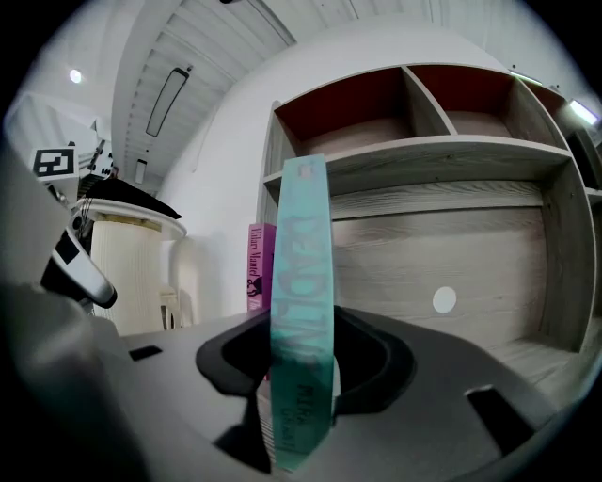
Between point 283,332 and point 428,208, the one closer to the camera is point 283,332.
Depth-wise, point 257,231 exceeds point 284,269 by 11.3 centimetres.
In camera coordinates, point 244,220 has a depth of 47.9 centimetres.
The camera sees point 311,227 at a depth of 9.3 centimetres.
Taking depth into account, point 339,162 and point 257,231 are 15.4 centimetres apart.
